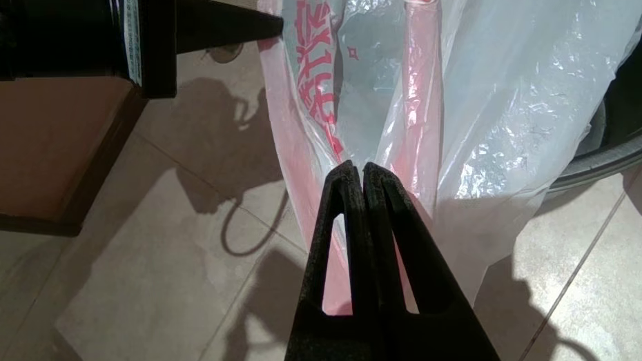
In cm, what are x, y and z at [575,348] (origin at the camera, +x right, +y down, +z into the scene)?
(23.3, 15.4, 40.0)

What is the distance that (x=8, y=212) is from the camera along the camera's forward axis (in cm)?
61.0

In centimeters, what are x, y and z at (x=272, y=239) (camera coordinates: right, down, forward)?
(-5.9, 7.2, 54.4)

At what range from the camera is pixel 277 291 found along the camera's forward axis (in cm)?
53.0

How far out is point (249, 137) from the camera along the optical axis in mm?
584

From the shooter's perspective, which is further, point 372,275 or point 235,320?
point 235,320

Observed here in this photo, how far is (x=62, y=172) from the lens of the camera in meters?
0.64

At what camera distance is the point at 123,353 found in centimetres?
60.8

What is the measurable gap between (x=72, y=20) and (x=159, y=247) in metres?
0.45

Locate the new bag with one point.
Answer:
(505, 47)

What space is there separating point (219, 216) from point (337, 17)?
38.8cm

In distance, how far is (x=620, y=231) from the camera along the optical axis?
0.41 meters

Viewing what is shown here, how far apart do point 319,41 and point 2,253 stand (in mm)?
771

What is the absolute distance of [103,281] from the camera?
2.137ft

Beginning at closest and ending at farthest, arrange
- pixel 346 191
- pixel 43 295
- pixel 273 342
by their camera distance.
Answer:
pixel 346 191
pixel 273 342
pixel 43 295

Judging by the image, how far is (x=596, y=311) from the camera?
400 millimetres

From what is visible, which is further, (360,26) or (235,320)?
(235,320)

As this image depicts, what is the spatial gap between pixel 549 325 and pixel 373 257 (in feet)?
1.30
